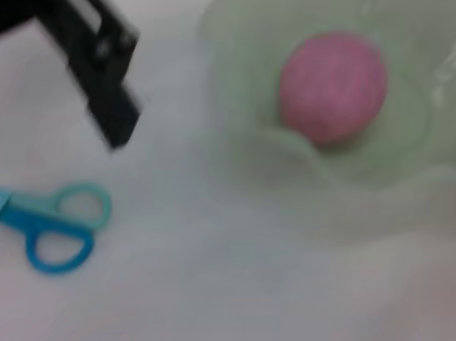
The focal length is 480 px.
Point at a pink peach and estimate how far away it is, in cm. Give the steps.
Location: (333, 86)
Endpoints: (288, 59), (375, 115)
Size in the image = sqrt((375 - 288)^2 + (115 - 59)^2) = 103 px
Actual size ≈ 6.0 cm
Depth = focal length * actual size / size in the image = 480 * 6.0 / 103 = 28.0 cm
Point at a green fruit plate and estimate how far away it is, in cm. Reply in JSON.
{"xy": [402, 161], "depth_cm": 29.9}
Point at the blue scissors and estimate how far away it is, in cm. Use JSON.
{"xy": [53, 228], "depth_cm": 25.8}
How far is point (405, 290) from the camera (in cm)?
25.0
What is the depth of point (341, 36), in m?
0.273
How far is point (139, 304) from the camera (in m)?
0.239
